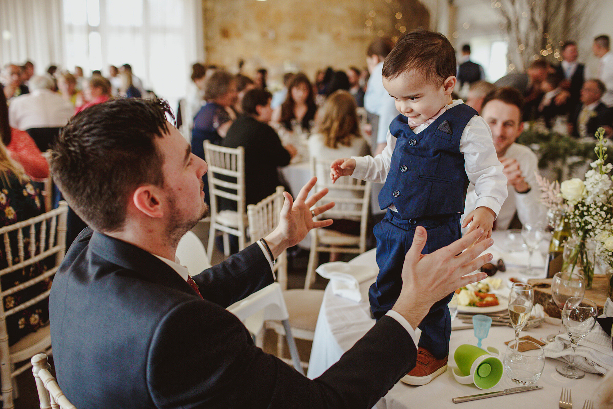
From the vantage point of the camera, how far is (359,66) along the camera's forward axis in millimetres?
11750

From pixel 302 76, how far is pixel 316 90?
402 centimetres

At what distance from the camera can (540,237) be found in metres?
1.68

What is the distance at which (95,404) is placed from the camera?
2.45 ft

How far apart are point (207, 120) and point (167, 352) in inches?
150

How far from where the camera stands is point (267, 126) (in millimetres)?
3582

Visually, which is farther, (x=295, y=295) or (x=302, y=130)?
(x=302, y=130)

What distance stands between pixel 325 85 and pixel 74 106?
4.06 meters

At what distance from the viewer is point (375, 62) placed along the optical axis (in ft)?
12.2

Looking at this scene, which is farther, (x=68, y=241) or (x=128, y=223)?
(x=68, y=241)

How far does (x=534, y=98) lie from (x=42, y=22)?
1057 cm

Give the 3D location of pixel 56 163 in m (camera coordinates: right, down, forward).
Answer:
(-0.46, -0.07, 0.78)

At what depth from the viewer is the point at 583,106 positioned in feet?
19.2

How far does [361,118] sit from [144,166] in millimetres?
6032

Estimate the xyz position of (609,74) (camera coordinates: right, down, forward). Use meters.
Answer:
(4.38, -1.88, 6.20)

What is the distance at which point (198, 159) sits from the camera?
95cm

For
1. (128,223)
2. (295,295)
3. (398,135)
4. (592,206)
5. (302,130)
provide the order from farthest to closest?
(302,130) > (295,295) > (592,206) > (398,135) > (128,223)

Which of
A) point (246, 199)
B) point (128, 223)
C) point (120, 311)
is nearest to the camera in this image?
point (120, 311)

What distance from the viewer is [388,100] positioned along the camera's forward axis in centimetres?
321

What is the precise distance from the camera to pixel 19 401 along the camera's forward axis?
207 cm

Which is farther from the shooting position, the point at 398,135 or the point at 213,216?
the point at 213,216

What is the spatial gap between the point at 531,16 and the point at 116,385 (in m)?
9.07

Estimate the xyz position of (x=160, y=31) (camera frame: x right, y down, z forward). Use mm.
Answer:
(-3724, -4410, 10961)
